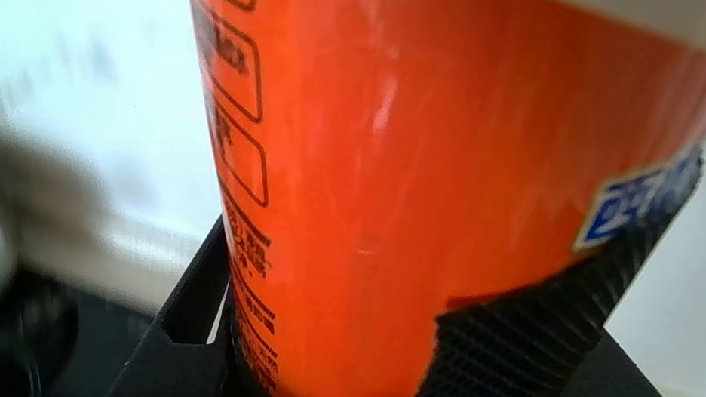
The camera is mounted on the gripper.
The actual distance between pixel <38, 378> and pixel <63, 135> is close to 21.4 cm.
Pixel <155, 173> has a depth from the camera of 42.2 cm.
Measured from the camera, pixel <38, 65> sits behind pixel <143, 390> by 32.2 cm.
Seen from the camera, of pixel <679, 315> and pixel <63, 135> the further one is pixel <63, 135>.
The estimated distance from pixel <127, 30> to pixel <155, 173> is 12.8 cm.
The camera is separated from pixel <127, 30> by 33.9 cm.
